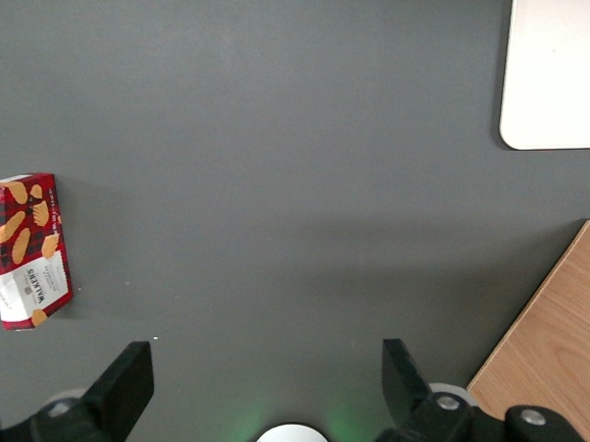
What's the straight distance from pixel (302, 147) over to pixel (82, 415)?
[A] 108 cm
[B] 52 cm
B
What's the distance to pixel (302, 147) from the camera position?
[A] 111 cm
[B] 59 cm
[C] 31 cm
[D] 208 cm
B
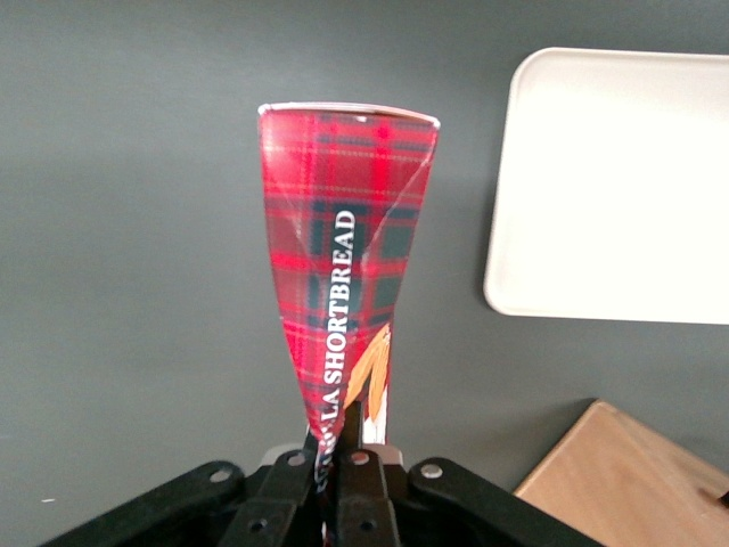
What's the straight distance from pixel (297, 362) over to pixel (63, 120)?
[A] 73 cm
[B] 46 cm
B
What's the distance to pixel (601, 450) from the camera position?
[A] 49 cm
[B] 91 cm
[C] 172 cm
A
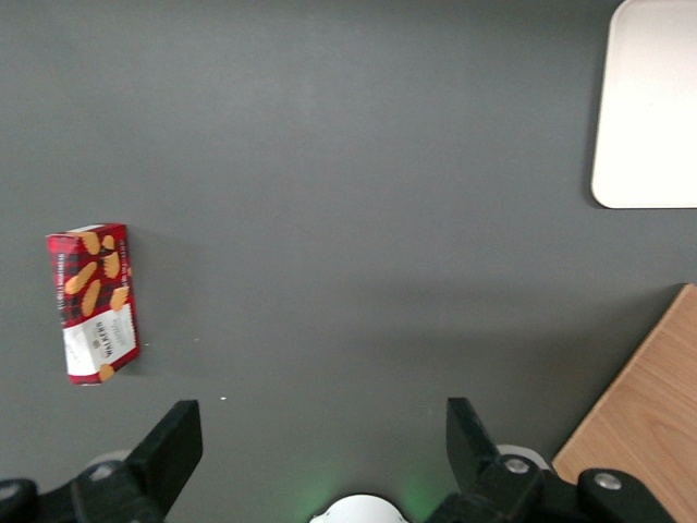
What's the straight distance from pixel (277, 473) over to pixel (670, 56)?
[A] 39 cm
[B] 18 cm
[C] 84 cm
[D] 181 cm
C
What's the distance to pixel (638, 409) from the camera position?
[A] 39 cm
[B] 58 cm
B
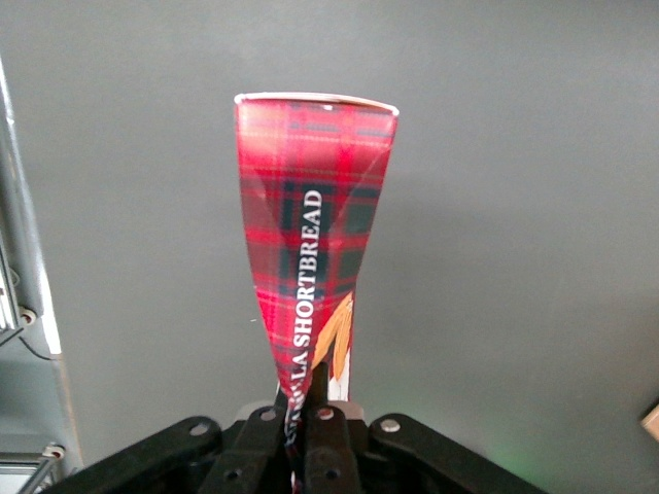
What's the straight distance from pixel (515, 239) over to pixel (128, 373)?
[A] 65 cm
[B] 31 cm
A
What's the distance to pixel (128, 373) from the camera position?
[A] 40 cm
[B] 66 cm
B
